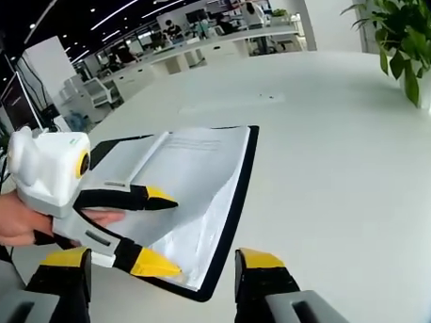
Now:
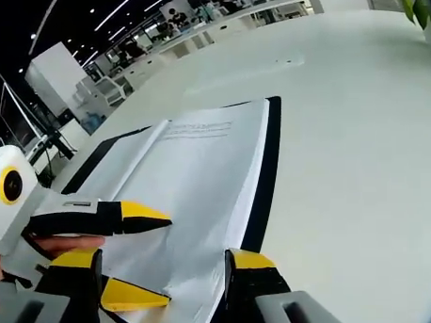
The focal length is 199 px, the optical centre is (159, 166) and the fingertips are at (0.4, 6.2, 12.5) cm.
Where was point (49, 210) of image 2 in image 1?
[94, 186]
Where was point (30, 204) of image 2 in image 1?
[83, 180]
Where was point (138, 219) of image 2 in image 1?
[158, 200]
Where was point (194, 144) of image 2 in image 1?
[191, 153]
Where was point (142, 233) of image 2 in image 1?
[156, 210]
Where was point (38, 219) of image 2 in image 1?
[86, 193]
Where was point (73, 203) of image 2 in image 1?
[112, 184]
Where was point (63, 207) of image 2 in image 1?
[105, 186]
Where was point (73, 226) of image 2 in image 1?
[111, 201]
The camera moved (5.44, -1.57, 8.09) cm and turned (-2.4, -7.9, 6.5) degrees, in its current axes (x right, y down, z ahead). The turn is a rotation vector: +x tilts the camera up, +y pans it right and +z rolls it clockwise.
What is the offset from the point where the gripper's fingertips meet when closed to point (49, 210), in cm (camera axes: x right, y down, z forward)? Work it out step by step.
In image 1: (94, 186)
Lens distortion: too large to triangulate
Depth ≈ 15.5 cm
Right of the camera ≈ -9.8 cm
Down from the camera ≈ 3.9 cm
From the fingertips = (right, down, depth) − fingertips = (-9.8, 3.9, 15.5) − (0.4, 6.2, 12.5) = (-10.2, -2.3, 3.0) cm
Would closing now pinch that exact spot? no
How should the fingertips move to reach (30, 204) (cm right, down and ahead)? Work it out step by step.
In image 1: (83, 180)
Lens distortion: too large to triangulate
Depth ≈ 13.9 cm
Right of the camera ≈ -10.8 cm
Down from the camera ≈ 3.2 cm
From the fingertips = (right, down, depth) − fingertips = (-10.8, 3.2, 13.9) − (0.4, 6.2, 12.5) = (-11.2, -3.0, 1.4) cm
Would closing now pinch that exact spot? no
